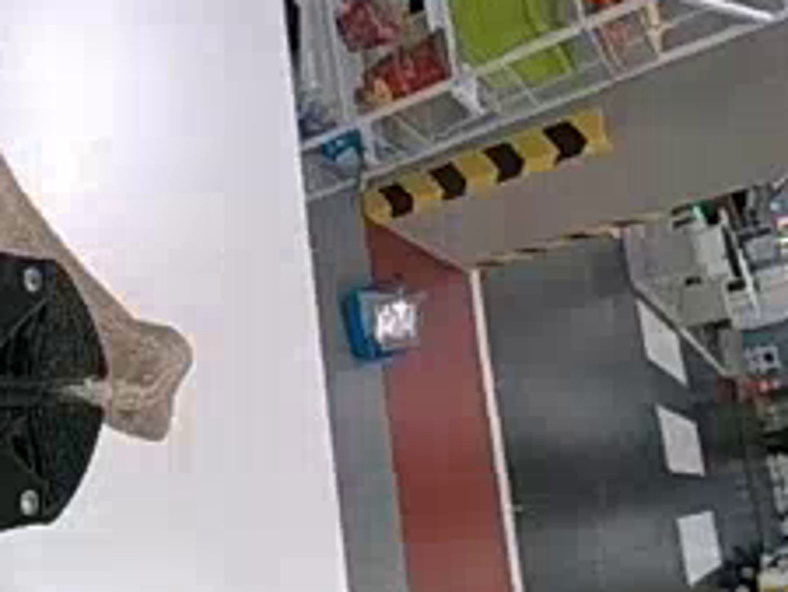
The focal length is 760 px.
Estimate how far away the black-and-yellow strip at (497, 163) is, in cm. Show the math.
Real size: about 79.4 cm
Opposite edges: (364, 206), (604, 129)
Apparent size = sqrt((604 - 364)^2 + (206 - 129)^2) = 252 px
Depth = focal length * real size / apparent size = 760 * 79.4 / 252 = 239.5 cm
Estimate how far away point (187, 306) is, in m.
0.53
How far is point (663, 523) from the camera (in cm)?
558.8
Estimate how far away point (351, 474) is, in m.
2.22
